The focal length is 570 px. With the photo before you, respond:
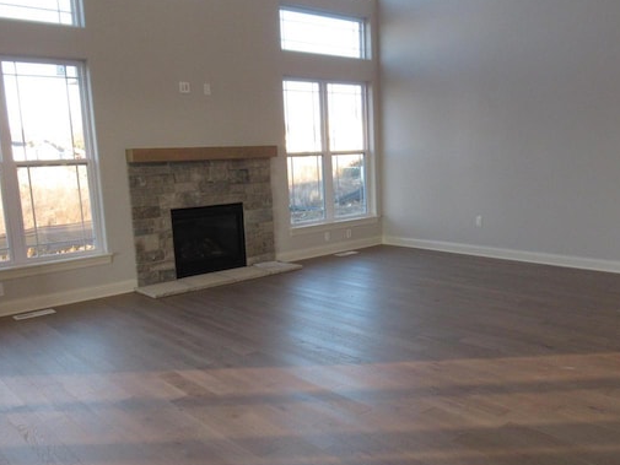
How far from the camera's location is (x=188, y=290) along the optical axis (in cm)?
552

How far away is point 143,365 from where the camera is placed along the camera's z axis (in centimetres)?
362

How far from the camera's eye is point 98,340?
4164 millimetres

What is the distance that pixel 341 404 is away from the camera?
2.88 metres

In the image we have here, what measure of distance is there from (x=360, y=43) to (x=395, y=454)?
610 centimetres

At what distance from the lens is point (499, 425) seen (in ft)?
8.42

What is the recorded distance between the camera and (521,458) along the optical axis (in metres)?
2.28

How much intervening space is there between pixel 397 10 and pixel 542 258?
3.54 metres

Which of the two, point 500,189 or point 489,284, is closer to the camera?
point 489,284

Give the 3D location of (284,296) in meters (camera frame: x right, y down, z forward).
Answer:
(-0.23, 0.58, 5.17)

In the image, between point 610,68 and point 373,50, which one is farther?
point 373,50

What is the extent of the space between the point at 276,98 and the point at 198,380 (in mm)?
4062

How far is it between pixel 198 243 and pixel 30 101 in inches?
79.9

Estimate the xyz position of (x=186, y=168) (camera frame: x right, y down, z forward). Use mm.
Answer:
(-1259, -648, 5930)

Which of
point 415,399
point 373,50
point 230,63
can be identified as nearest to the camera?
point 415,399

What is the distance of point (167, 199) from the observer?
5.82 m

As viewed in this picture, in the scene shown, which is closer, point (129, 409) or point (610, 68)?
point (129, 409)

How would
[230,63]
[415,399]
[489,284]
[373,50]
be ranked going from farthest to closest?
[373,50], [230,63], [489,284], [415,399]

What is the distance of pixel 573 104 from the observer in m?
5.63

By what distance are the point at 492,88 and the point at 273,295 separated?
11.1ft

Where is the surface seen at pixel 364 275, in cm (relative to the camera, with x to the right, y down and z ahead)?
(56, 44, 588)

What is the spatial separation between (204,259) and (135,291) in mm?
841

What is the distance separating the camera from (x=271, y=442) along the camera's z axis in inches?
100
